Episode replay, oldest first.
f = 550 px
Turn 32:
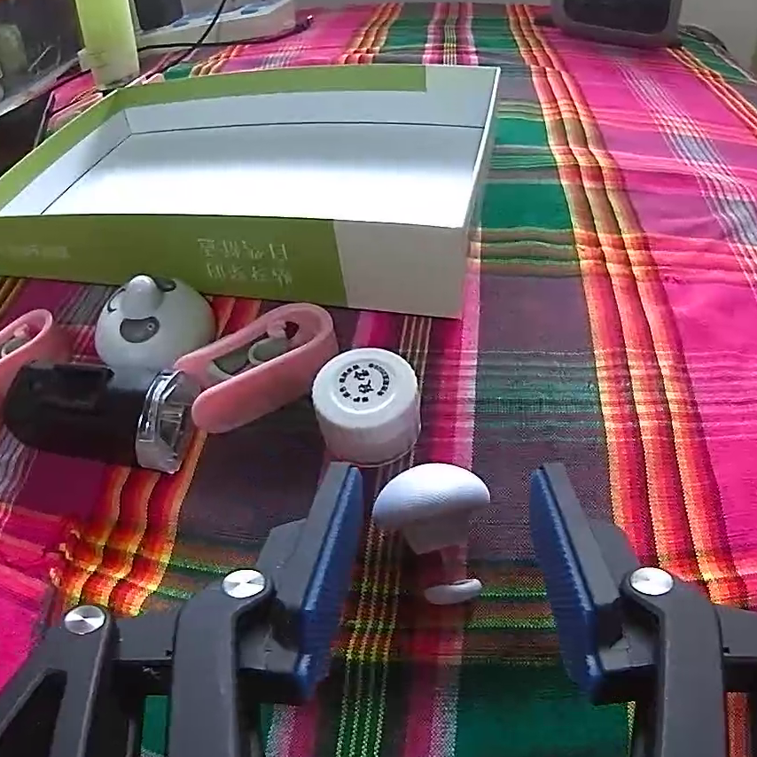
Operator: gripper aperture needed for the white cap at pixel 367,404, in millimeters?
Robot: 26 millimeters
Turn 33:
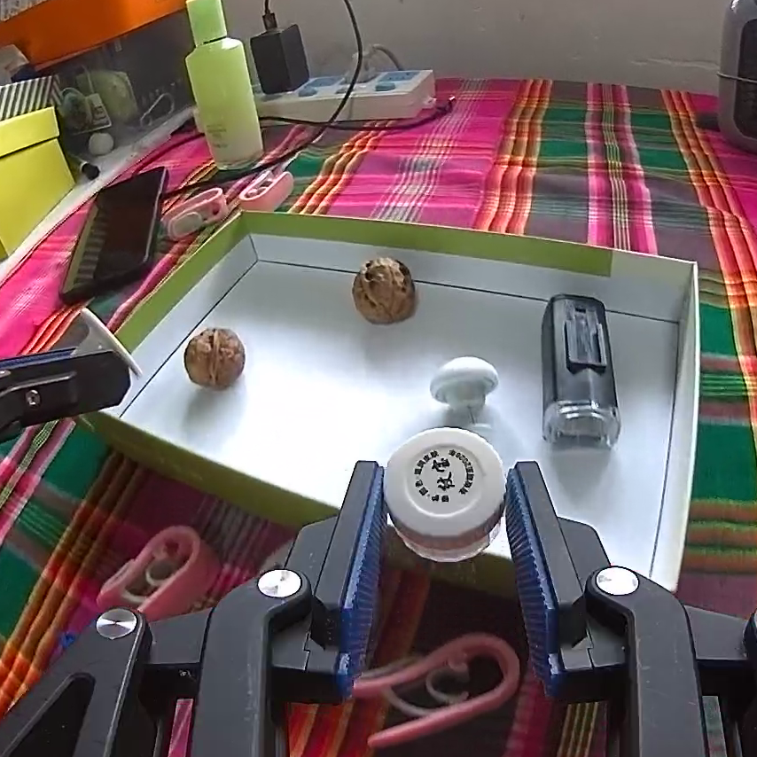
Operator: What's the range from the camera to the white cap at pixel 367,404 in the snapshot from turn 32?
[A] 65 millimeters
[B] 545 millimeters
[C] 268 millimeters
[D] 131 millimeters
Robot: [D] 131 millimeters
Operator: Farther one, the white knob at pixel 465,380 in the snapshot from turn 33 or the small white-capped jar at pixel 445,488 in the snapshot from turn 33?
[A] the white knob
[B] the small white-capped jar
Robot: [A] the white knob
